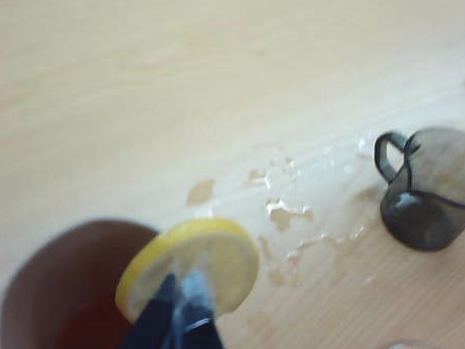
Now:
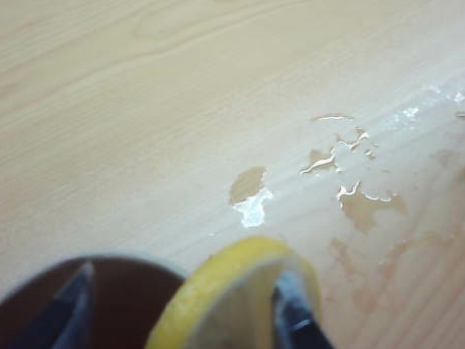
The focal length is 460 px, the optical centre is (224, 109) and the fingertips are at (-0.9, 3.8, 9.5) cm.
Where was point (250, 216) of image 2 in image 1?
[201, 214]
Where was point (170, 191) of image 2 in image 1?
[142, 192]
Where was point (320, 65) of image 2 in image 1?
[264, 107]
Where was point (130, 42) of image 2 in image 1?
[117, 72]
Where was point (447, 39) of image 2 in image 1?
[360, 97]
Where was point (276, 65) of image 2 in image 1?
[231, 103]
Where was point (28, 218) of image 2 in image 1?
[29, 202]
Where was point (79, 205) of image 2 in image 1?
[72, 195]
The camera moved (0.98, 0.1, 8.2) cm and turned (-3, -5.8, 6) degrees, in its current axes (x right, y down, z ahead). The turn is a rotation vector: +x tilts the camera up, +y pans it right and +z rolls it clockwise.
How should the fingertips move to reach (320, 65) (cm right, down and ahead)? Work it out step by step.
Match in image 1: (264, 107)
Lens distortion: small
With the camera's turn undone = (264, 107) rotated by (3, 5.8, -6) degrees = (310, 76)
Disparity in y = 76 - 65 = 11 px
Pixels from centre = 76 - 109 = -33 px
Depth = (focal length * move down - pixels from centre * move ahead) / disparity = (460 * 0.1 - (-33) * 8.2) / 11 = (46 - (-270.6)) / 11 = 316.6 / 11 = 28.8 cm
Right of the camera = (x - centre x) * depth / focal length = (320 - 224) * 28.8 / 460 = 6.0 cm
Down from the camera = (y - centre y) * depth / focal length = (65 - 109) * 28.8 / 460 = -2.8 cm
Offset = (right, down, depth) - fingertips = (6.0, -2.8, 28.8) - (-0.9, 3.8, 9.5) = (6.9, -6.6, 19.3) cm
Between the fingers? no
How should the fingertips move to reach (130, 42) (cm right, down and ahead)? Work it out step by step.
Match in image 1: (117, 72)
Lens distortion: small
With the camera's turn undone = (117, 72) rotated by (3, 5.8, -6) degrees = (160, 57)
Disparity in x = 160 - 130 = 30 px
Pixels from centre = 160 - 224 = -64 px
Depth = (focal length * move right - pixels from centre * move ahead) / disparity = (460 * 0.98 - (-64) * 8.2) / 30 = (450.8 - (-524.8)) / 30 = 975.6 / 30 = 32.5 cm
Right of the camera = (x - centre x) * depth / focal length = (130 - 224) * 32.5 / 460 = -6.6 cm
Down from the camera = (y - centre y) * depth / focal length = (42 - 109) * 32.5 / 460 = -4.7 cm
Offset = (right, down, depth) - fingertips = (-6.6, -4.7, 32.5) - (-0.9, 3.8, 9.5) = (-5.7, -8.5, 23.0) cm
Between the fingers? no
